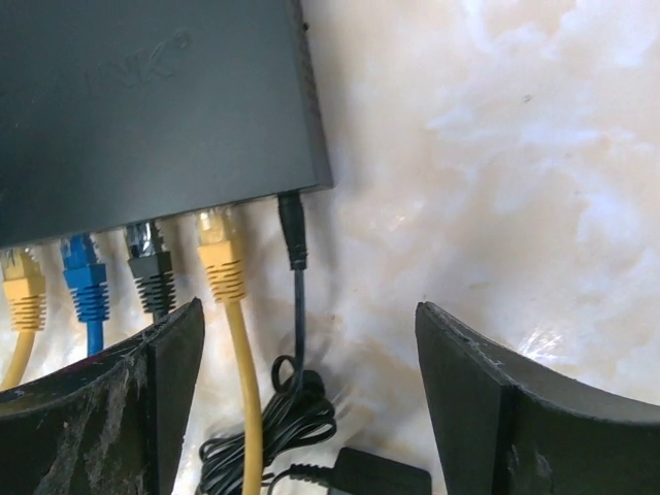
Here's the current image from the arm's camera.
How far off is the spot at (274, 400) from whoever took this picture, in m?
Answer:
0.162 m
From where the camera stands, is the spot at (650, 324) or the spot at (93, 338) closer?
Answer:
the spot at (650, 324)
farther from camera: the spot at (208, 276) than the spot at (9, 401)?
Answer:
yes
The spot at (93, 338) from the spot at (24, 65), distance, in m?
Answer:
0.102 m
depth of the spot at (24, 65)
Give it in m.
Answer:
0.151 m
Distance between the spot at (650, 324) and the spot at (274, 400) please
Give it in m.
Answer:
0.127 m
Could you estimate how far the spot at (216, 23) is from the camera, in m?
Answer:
0.135 m
